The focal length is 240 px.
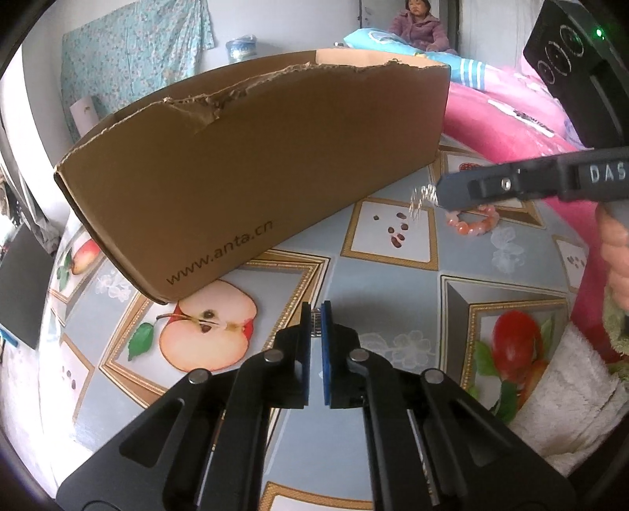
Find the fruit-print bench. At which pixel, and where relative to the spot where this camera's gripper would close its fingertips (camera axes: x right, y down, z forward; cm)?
[393, 291], offset (4.7, -1.0, 1.0)

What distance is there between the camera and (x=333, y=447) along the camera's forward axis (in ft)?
0.281

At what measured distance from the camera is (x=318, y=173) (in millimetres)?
150

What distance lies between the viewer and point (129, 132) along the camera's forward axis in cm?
6.7

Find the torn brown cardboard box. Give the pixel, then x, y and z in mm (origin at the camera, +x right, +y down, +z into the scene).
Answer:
(252, 177), at (-34, -39, 123)

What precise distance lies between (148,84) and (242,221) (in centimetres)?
215.2

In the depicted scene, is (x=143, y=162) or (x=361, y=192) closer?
(x=143, y=162)

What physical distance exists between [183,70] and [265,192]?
215.5 centimetres

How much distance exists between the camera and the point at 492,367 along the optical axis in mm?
99

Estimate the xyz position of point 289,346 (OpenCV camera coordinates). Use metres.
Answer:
(-0.010, 0.036, 0.086)

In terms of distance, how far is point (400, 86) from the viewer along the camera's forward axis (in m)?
0.137

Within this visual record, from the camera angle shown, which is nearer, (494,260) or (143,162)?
(143,162)

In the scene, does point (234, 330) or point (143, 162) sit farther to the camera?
point (234, 330)

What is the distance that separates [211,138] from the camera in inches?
3.70

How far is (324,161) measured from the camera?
14.6 cm

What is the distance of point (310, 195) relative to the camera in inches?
6.24

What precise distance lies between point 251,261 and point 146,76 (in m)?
2.163

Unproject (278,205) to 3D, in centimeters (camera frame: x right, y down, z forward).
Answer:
(-2.3, -2.8, 14.7)

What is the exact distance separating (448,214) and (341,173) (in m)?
0.098
